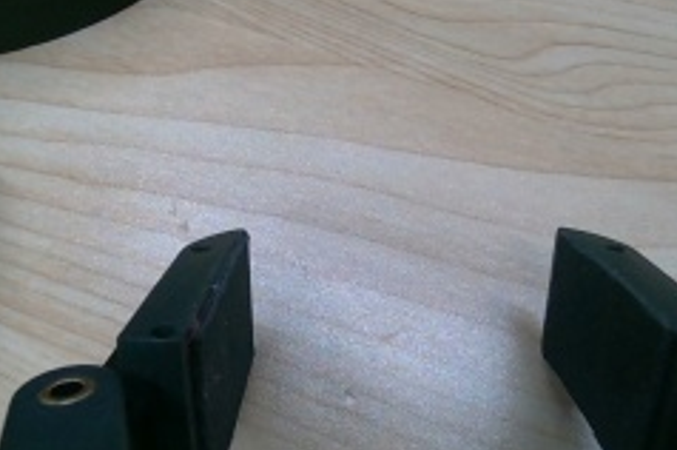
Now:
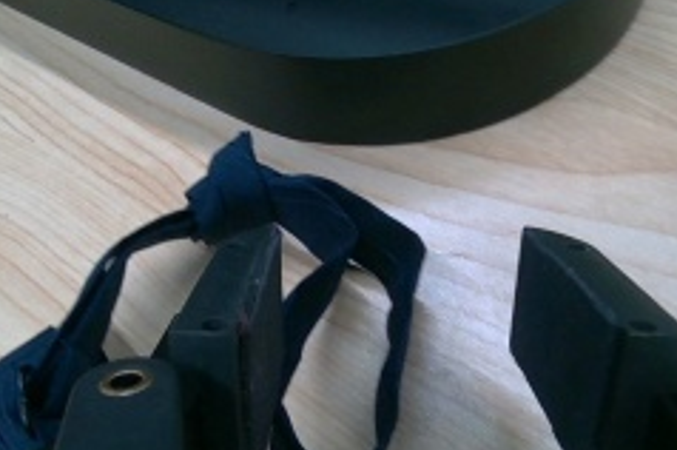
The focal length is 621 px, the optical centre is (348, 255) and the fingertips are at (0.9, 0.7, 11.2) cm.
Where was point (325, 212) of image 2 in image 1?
out of view
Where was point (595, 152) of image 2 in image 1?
[166, 53]
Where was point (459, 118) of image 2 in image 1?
[32, 29]
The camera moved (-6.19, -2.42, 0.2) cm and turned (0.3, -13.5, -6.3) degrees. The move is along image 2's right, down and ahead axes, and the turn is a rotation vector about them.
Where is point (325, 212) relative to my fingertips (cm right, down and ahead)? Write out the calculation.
Same point in image 1: out of view, so can't triangulate
Depth: about 13.5 cm
Right of the camera = (x - centre x) * depth / focal length = (325 - 348) * 13.5 / 621 = -0.5 cm
Down from the camera = (y - centre y) * depth / focal length = (212 - 255) * 13.5 / 621 = -0.9 cm
From the fingertips = (right, down, depth) - fingertips = (-0.5, -0.9, 13.5) - (0.9, 0.7, 11.2) = (-1.4, -1.6, 2.3) cm
Would the fingertips close on that exact spot? no
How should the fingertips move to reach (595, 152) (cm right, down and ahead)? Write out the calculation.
Same point in image 1: (166, 53)
Lens distortion: small
With the camera's turn undone = (166, 53) rotated by (-0.3, 13.5, 6.3) degrees = (339, 53)
Shift in x = 339 - 595 = -256 px
Pixels from centre = 339 - 348 = -9 px
Depth = (focal length * move right - pixels from centre * move ahead) / shift = (621 * (-6.19) - (-9) * 0.2) / (-256) = (-3843.99 - (-1.8)) / (-256) = -3842.19 / (-256) = 15.0 cm
Right of the camera = (x - centre x) * depth / focal length = (595 - 348) * 15.0 / 621 = 6.0 cm
Down from the camera = (y - centre y) * depth / focal length = (152 - 255) * 15.0 / 621 = -2.5 cm
From the fingertips = (right, down, depth) - fingertips = (6.0, -2.5, 15.0) - (0.9, 0.7, 11.2) = (5.1, -3.2, 3.8) cm
Would the fingertips close on that exact spot? no
